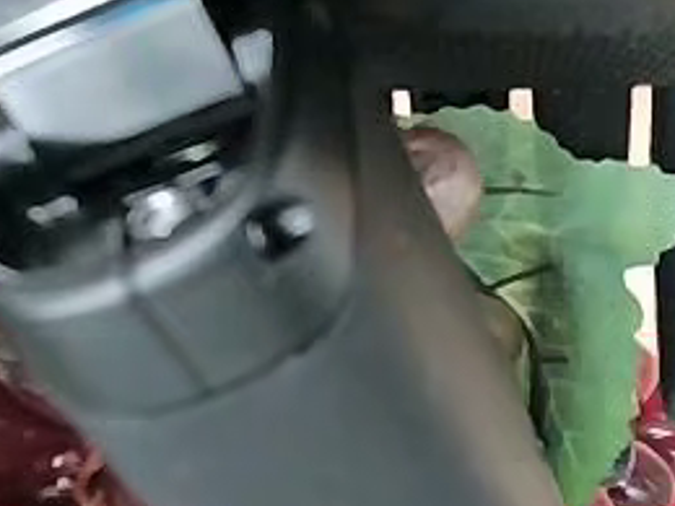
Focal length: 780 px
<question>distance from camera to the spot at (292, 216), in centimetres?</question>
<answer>5.4 centimetres.</answer>
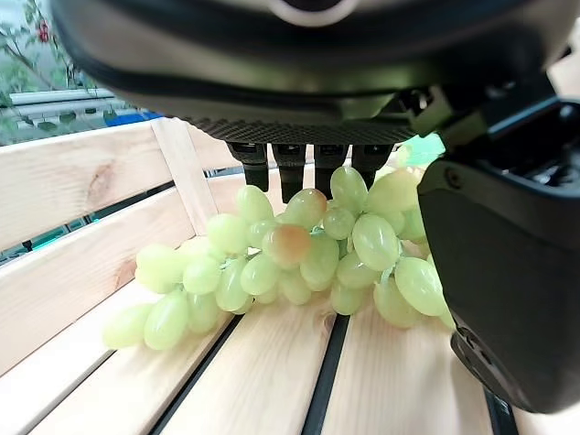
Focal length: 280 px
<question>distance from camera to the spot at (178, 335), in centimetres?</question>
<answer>13.9 centimetres.</answer>
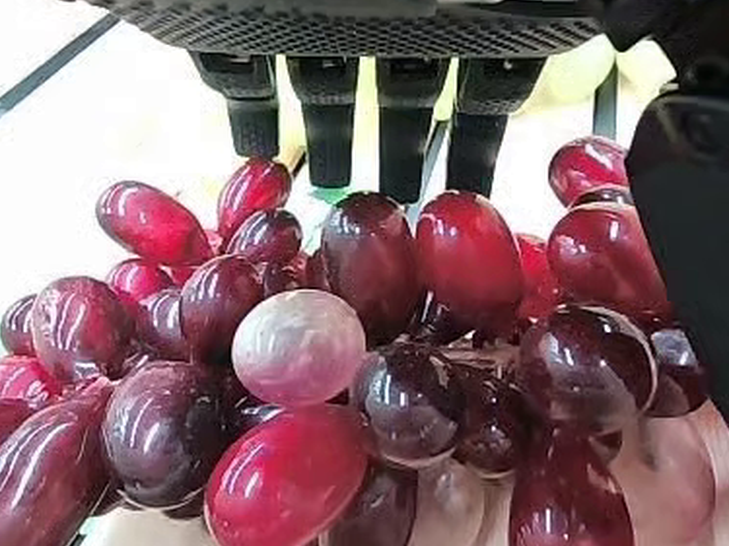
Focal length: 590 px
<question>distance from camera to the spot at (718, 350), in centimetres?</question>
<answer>7.2 centimetres.</answer>
